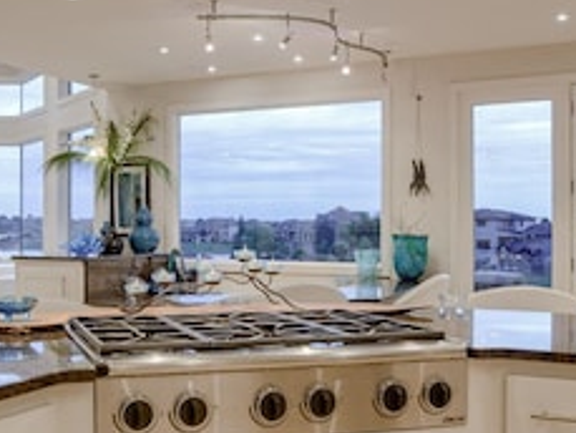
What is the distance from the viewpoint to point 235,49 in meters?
6.92

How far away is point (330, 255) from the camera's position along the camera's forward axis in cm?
817

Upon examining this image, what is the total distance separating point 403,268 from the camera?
7.40 m

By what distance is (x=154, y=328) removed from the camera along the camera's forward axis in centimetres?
209

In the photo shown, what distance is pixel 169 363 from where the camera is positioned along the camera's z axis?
1.74m

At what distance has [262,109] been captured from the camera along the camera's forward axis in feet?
27.1

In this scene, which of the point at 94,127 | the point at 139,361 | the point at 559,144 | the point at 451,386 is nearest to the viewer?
the point at 139,361

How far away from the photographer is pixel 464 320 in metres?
2.53

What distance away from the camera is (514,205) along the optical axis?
24.0 feet

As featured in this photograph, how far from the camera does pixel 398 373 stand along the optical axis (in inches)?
78.1

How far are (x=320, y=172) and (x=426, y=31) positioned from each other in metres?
2.09

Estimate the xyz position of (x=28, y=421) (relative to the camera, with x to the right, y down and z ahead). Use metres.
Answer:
(-0.53, 0.42, 1.55)

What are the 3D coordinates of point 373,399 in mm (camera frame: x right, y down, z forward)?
(193, 438, 1953)

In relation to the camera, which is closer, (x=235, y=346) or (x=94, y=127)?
(x=235, y=346)

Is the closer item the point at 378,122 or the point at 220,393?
the point at 220,393

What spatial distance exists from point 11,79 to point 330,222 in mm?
5189

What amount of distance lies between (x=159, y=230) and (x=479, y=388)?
21.8 ft

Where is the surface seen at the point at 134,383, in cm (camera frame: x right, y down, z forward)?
(-34, 37, 171)

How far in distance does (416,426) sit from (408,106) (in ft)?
19.0

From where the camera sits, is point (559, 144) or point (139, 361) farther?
point (559, 144)

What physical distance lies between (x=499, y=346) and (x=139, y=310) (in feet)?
3.90

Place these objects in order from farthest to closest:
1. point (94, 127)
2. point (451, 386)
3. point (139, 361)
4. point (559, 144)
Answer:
point (94, 127), point (559, 144), point (451, 386), point (139, 361)

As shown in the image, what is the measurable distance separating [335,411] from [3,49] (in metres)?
5.62
